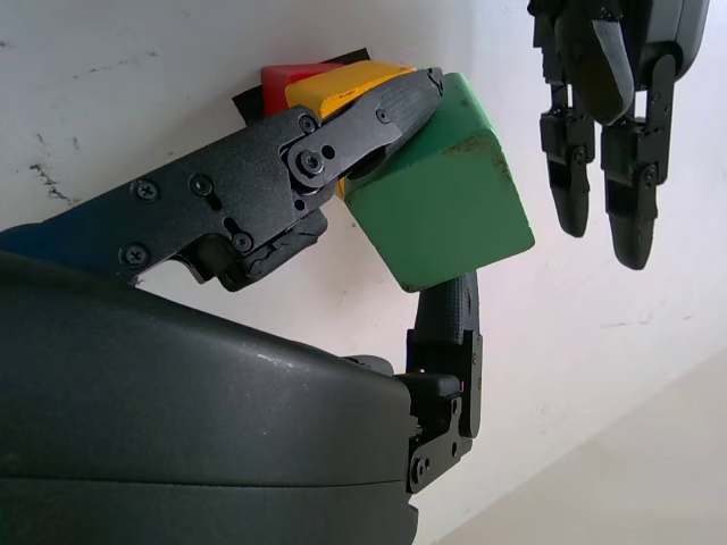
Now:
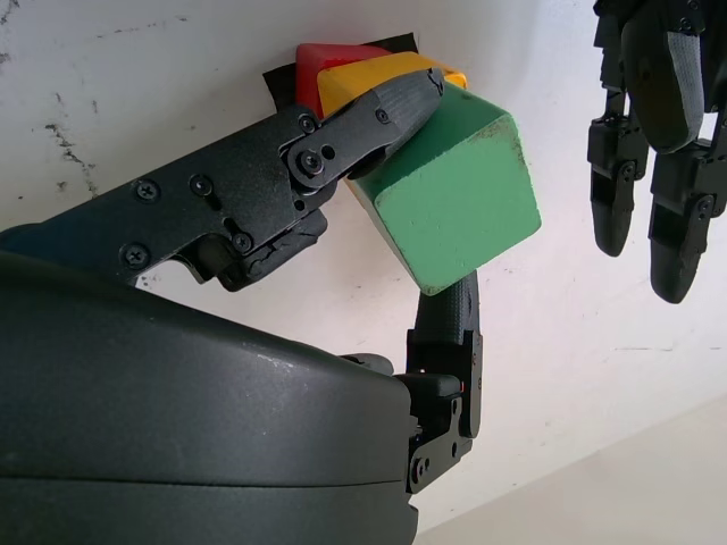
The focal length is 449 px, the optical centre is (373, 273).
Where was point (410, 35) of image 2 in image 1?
[364, 50]
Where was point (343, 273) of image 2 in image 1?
[328, 280]
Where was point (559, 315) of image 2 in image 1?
[537, 299]
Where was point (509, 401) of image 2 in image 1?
[502, 391]
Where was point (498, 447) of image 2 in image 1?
[498, 440]
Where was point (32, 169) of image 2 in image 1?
[19, 209]
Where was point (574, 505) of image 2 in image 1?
[580, 492]
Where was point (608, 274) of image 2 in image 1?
[576, 254]
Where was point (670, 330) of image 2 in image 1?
[642, 303]
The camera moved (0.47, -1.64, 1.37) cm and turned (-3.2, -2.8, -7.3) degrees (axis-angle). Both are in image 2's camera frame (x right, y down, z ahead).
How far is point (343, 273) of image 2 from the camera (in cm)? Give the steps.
In image 1: (328, 280)
Lens distortion: small
Corrected for the turn = (328, 280) rotated by (3.2, 2.8, 7.3) degrees = (351, 251)
Disparity in y = 251 - 273 = -22 px
Pixels from centre = 251 - 273 = -22 px
Depth = (focal length · move down - pixels from centre · move ahead) / disparity = (449 · (-1.64) - (-22) · 1.37) / (-22) = (-736.36 - (-30.14)) / (-22) = -706.22 / (-22) = 32.1 cm
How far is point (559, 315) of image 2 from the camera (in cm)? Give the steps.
In image 1: (537, 299)
Lens distortion: small
Corrected for the turn = (537, 299) rotated by (3.2, 2.8, 7.3) degrees = (559, 297)
Disparity in y = 297 - 315 = -18 px
Pixels from centre = 297 - 273 = 24 px
Depth = (focal length · move down - pixels from centre · move ahead) / disparity = (449 · (-1.64) - 24 · 1.37) / (-18) = (-736.36 - 32.88) / (-18) = -769.24 / (-18) = 42.7 cm
